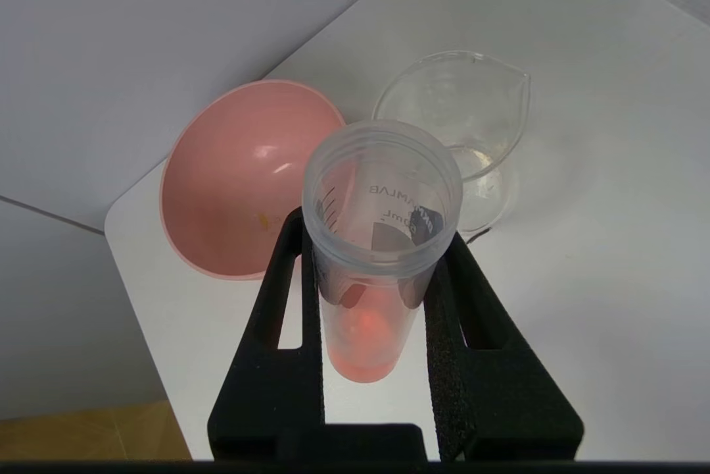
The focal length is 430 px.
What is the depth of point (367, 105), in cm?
36.9
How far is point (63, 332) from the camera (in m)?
0.558
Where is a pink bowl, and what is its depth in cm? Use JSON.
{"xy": [247, 143], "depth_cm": 35.5}
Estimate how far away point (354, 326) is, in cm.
11.8
